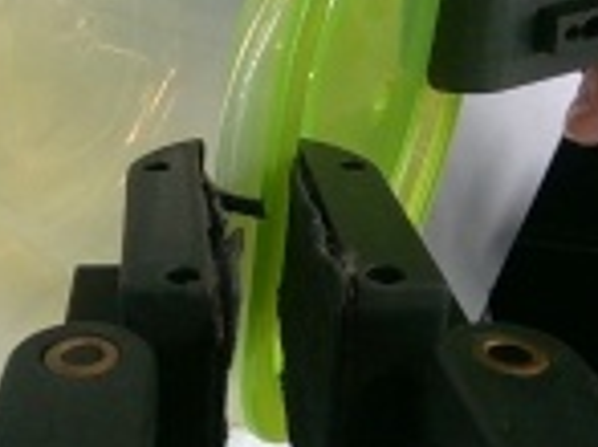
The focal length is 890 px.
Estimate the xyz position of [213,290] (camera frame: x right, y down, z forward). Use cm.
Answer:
(-0.8, 0.6, 7.8)

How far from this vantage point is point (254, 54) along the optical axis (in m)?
0.102

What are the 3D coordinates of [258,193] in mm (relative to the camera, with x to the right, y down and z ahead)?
(-5, -4, 104)

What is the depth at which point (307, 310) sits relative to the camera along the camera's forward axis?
0.090 metres

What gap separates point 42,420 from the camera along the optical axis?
0.202ft

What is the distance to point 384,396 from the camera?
0.262ft

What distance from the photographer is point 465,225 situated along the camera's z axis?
332 mm

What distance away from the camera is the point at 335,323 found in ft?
0.259

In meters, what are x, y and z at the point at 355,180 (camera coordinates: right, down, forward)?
(0.006, -0.005, 0.098)

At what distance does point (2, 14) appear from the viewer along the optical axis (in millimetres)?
160

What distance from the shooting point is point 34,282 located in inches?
6.58

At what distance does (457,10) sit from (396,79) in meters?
0.017

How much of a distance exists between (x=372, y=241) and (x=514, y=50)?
0.331ft

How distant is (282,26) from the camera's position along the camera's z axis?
0.331 feet
